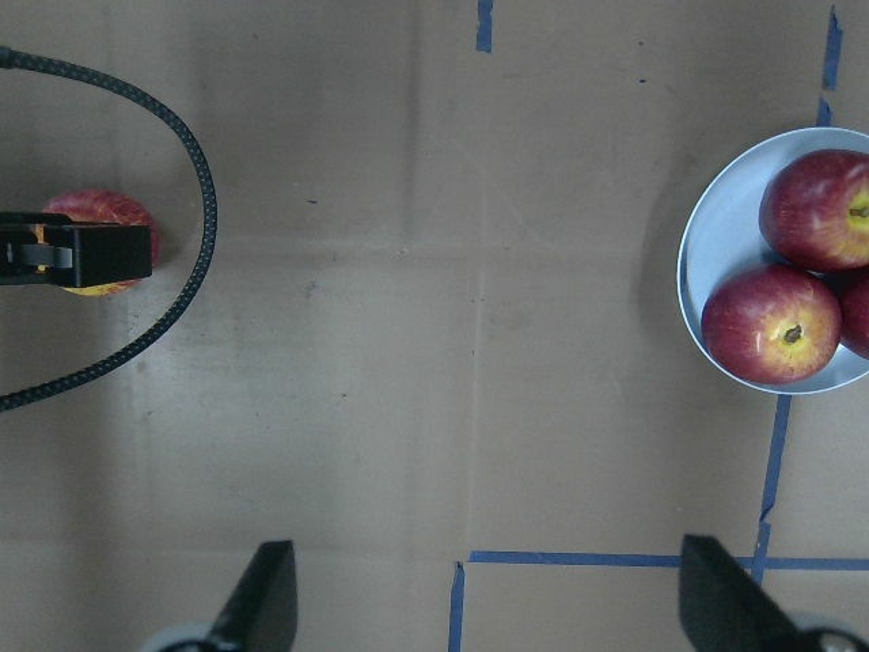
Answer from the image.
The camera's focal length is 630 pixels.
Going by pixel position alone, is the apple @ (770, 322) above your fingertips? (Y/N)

Y

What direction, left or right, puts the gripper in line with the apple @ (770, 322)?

right

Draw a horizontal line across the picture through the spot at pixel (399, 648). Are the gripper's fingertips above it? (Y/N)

Y

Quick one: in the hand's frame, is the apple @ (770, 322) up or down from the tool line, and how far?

up by 3.9 cm

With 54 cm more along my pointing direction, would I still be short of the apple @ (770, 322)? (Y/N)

N

